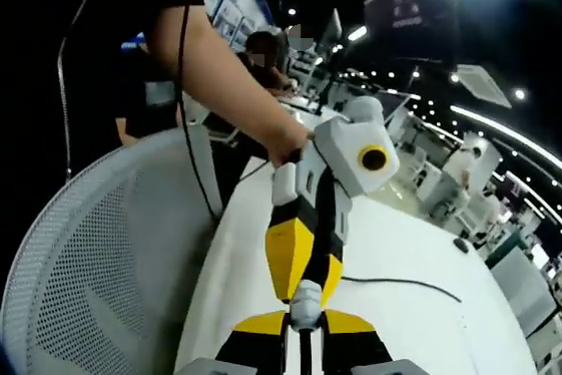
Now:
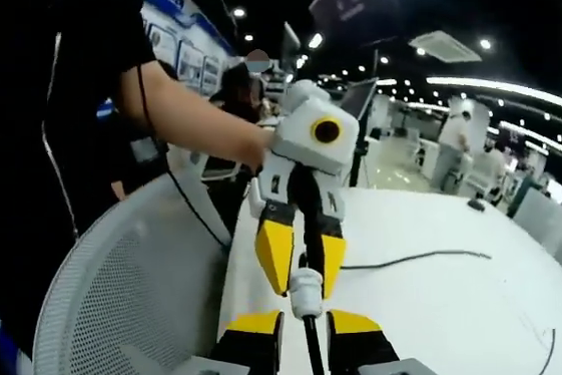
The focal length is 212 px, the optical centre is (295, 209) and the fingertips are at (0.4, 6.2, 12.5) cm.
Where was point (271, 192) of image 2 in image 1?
[306, 188]
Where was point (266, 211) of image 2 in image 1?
[298, 207]
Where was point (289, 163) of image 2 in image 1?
[318, 164]
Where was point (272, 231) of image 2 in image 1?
[299, 232]
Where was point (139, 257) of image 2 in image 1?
[129, 213]
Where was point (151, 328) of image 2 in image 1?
[124, 287]
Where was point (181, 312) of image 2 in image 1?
[157, 276]
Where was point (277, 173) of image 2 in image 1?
[312, 170]
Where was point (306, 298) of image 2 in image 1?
[307, 312]
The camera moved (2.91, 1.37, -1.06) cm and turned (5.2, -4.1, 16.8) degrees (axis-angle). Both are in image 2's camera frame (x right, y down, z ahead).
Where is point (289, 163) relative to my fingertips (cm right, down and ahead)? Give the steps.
Same point in image 1: (318, 164)
Lens distortion: small
Without the rotation = (318, 164) rotated by (-5.2, 4.1, -16.8) degrees = (322, 176)
Disparity in x = 322 − 289 = 33 px
Pixels from centre = 322 − 295 = 27 px
Depth = (focal length × move right − pixels from centre × move ahead) / disparity = (212 × 2.91 − 27 × (-1.06)) / 33 = (616.92 − (-28.62)) / 33 = 645.54 / 33 = 19.6 cm
Right of the camera = (x − centre x) × depth / focal length = (289 − 295) × 19.6 / 212 = -0.6 cm
Down from the camera = (y − centre y) × depth / focal length = (163 − 209) × 19.6 / 212 = -4.3 cm
From the fingertips = (right, down, depth) − fingertips = (-0.6, -4.3, 19.6) − (0.4, 6.2, 12.5) = (-1.0, -10.5, 7.1) cm
Would the fingertips close on that exact spot? no
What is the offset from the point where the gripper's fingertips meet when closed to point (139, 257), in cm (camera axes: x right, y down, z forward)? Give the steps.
Same point in image 1: (129, 213)
Lens distortion: too large to triangulate
Depth by eye ≈ 19.9 cm
Right of the camera ≈ -18.5 cm
Down from the camera ≈ 5.7 cm
From the fingertips = (right, down, depth) − fingertips = (-18.5, 5.7, 19.9) − (0.4, 6.2, 12.5) = (-18.9, -0.5, 7.4) cm
Would the fingertips close on that exact spot? no
